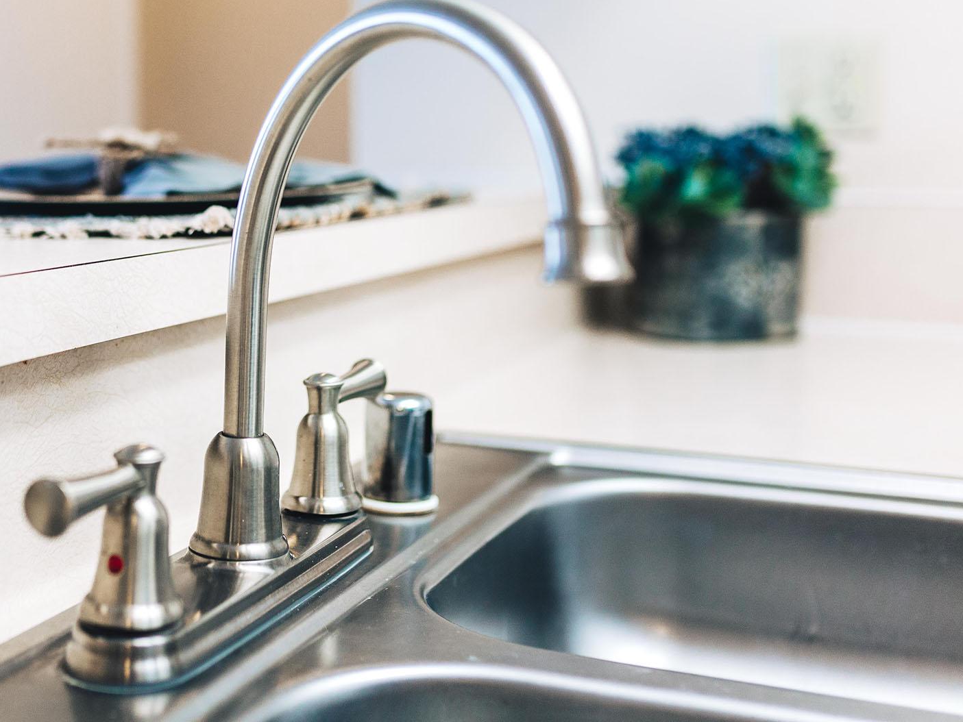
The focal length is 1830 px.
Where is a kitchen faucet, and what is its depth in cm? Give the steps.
Location: (242, 457)
Edge pixels: (104, 685), (519, 29)
Size in pixels = √((519 - 104)² + (685 - 29)²) = 776 px
True size ≈ 36.3 cm
Distance from the camera = focal length × true size / size in pixels = 1830 × 36.3 / 776 = 85.6 cm
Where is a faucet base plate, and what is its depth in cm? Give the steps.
Location: (219, 609)
Edge pixels: (77, 685), (367, 530)
Size in pixels = √((367 - 77)² + (685 - 530)²) = 329 px
True size ≈ 15.6 cm
Distance from the camera = focal length × true size / size in pixels = 1830 × 15.6 / 329 = 86.8 cm
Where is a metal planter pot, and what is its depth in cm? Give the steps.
Location: (717, 277)
Edge pixels: (634, 287), (798, 269)
Size in pixels = √((798 - 634)² + (287 - 269)²) = 165 px
True size ≈ 14.6 cm
Distance from the camera = focal length × true size / size in pixels = 1830 × 14.6 / 165 = 161.9 cm
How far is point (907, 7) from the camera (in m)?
1.676
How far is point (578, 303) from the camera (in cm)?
176.4
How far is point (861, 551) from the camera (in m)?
1.110
